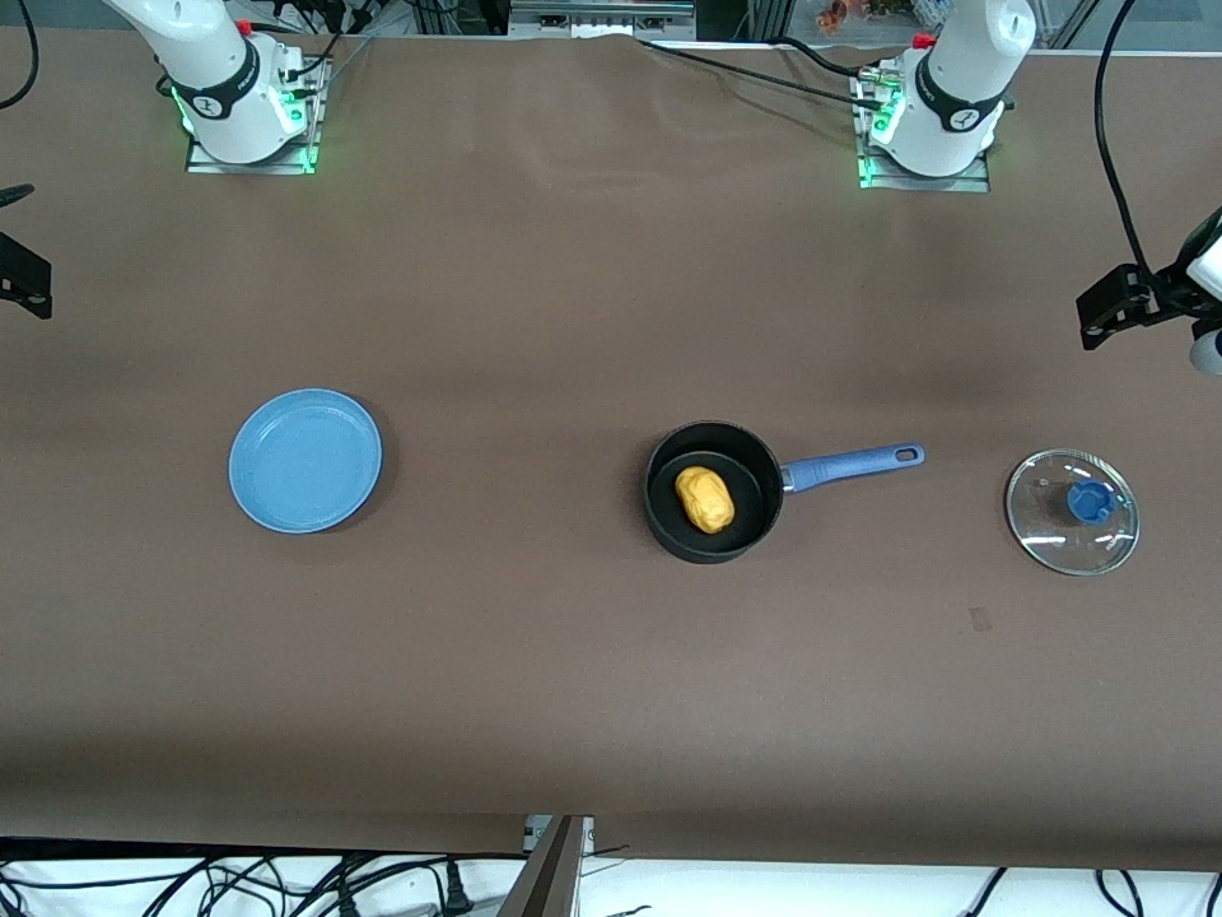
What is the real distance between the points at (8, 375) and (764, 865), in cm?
117.4
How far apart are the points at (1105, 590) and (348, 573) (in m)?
0.962
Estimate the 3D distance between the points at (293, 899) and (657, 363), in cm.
79.5
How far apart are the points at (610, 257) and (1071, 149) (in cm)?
73.4
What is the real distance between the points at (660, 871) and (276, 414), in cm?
74.8
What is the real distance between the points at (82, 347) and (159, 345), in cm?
10.8
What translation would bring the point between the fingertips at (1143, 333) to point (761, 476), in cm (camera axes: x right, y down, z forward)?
-23.5, 12.8, 38.0
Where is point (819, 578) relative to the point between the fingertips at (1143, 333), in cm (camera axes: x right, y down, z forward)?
-16.5, 25.7, 36.5
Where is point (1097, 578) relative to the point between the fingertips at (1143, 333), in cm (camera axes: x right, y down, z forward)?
19.0, 25.7, 36.7
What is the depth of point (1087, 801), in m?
0.975
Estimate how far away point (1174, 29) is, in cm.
235.7
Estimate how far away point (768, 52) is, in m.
1.327
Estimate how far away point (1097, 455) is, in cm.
110.5
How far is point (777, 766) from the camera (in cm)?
98.6
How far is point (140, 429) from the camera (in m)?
1.119
